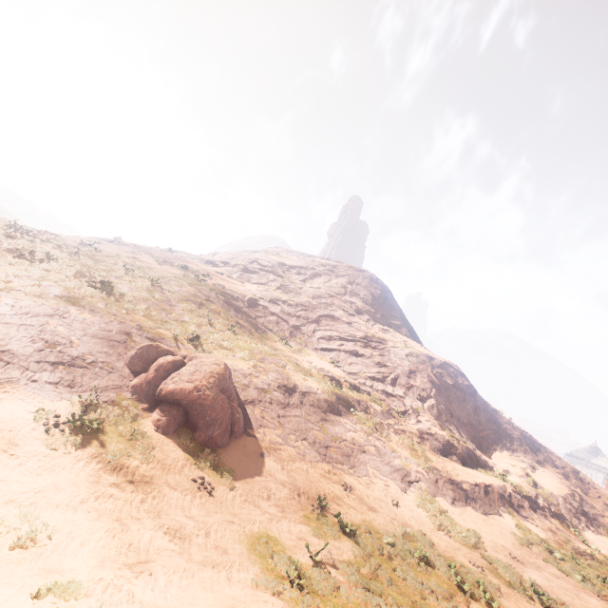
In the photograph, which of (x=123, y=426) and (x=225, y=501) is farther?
(x=123, y=426)

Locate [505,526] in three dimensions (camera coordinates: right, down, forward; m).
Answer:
(11.35, 12.53, 17.09)

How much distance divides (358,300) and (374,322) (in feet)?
13.2

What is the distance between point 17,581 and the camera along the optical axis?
5.04 meters

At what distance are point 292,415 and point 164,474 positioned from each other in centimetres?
760

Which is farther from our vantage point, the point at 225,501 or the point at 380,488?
the point at 380,488

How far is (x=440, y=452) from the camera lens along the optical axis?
21.4 m

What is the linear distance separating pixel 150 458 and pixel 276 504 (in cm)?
449

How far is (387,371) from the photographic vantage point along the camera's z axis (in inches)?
1105

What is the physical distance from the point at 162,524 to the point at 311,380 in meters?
13.2

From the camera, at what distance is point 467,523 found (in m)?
15.5

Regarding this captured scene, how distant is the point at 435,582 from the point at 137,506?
30.2 ft

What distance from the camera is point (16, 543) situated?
566 centimetres

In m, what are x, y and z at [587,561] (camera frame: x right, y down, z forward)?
(15.70, 14.28, 16.83)

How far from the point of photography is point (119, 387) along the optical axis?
1190 centimetres

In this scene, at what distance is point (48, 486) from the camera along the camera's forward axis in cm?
742

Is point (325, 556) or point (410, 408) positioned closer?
point (325, 556)

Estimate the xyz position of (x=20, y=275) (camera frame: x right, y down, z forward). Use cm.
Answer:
(-1338, -137, 1434)

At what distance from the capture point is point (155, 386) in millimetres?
12336

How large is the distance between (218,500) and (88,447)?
423 centimetres

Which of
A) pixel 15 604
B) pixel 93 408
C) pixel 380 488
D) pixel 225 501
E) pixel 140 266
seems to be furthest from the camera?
pixel 140 266

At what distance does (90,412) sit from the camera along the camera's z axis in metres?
10.3

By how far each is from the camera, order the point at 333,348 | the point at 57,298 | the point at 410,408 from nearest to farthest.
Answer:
the point at 57,298 < the point at 410,408 < the point at 333,348
